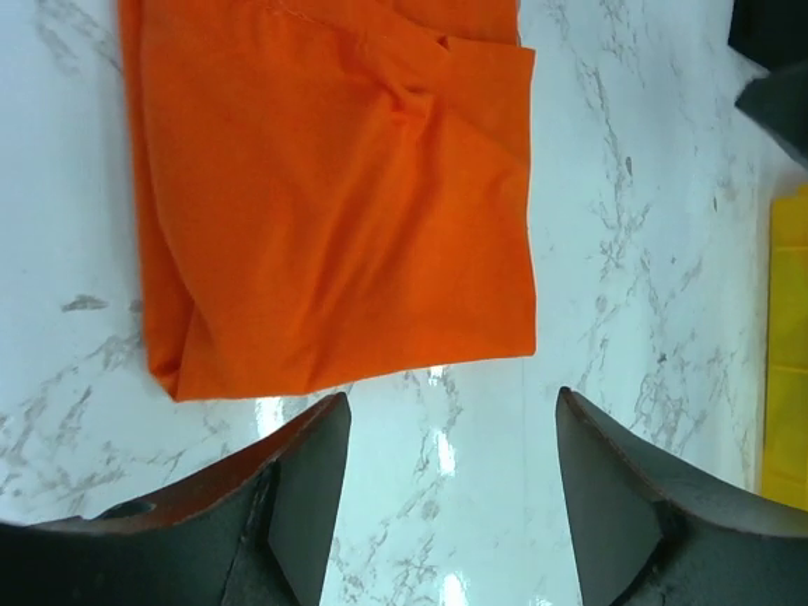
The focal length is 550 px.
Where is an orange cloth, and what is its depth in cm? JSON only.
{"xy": [331, 147], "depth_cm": 25.1}
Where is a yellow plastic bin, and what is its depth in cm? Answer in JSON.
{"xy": [801, 217], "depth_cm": 52.2}
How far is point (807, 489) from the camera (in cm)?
56.0
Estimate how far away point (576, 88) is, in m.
0.368
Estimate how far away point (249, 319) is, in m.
0.244
